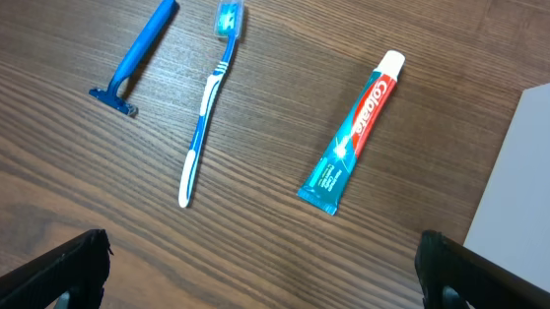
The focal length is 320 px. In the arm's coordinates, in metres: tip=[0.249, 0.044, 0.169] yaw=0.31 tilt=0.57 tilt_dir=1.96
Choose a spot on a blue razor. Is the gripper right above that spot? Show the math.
Blue razor: pixel (104, 95)
Spot straight below the gripper: (273, 195)
Error right in the image: about -0.147 m
Error up in the image: about 0.084 m
Image right, in the arm's axes = (cos(yaw), sin(yaw)) = (cos(0.31), sin(0.31)) = (0.952, 0.305)
Image up, in the arm's axes = (-sin(yaw), cos(yaw)) = (-0.305, 0.952)
Move = error right * image right + error up * image up = -0.147 * (0.952, 0.305) + 0.084 * (-0.305, 0.952) = (-0.166, 0.035) m
New position = tip + move = (0.249, 0.044) + (-0.166, 0.035) = (0.083, 0.079) m
Length of the move = sqrt((-0.166)^2 + 0.035^2) = 0.170 m
Lined up (within 0.02 m)? 0.170 >= 0.02, so no
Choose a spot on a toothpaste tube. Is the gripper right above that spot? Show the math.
Toothpaste tube: pixel (321, 189)
Spot straight below the gripper: (273, 195)
Error right in the image: about 0.040 m
Error up in the image: about 0.006 m
Image right, in the arm's axes = (cos(yaw), sin(yaw)) = (cos(0.31), sin(0.31)) = (0.952, 0.305)
Image up, in the arm's axes = (-sin(yaw), cos(yaw)) = (-0.305, 0.952)
Move = error right * image right + error up * image up = 0.040 * (0.952, 0.305) + 0.006 * (-0.305, 0.952) = (0.036, 0.018) m
New position = tip + move = (0.249, 0.044) + (0.036, 0.018) = (0.285, 0.062) m
Length of the move = sqrt(0.036^2 + 0.018^2) = 0.040 m
Lined up (within 0.02 m)? 0.040 >= 0.02, so no
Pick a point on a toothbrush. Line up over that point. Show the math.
Toothbrush: pixel (228, 23)
Spot straight below the gripper: (273, 195)
Error right in the image: about -0.040 m
Error up in the image: about 0.146 m
Image right, in the arm's axes = (cos(yaw), sin(yaw)) = (cos(0.31), sin(0.31)) = (0.952, 0.305)
Image up, in the arm's axes = (-sin(yaw), cos(yaw)) = (-0.305, 0.952)
Move = error right * image right + error up * image up = -0.040 * (0.952, 0.305) + 0.146 * (-0.305, 0.952) = (-0.083, 0.127) m
New position = tip + move = (0.249, 0.044) + (-0.083, 0.127) = (0.166, 0.171) m
Length of the move = sqrt((-0.083)^2 + 0.127^2) = 0.152 m
Lined up to begin with (within 0.02 m)? 0.152 >= 0.02, so no
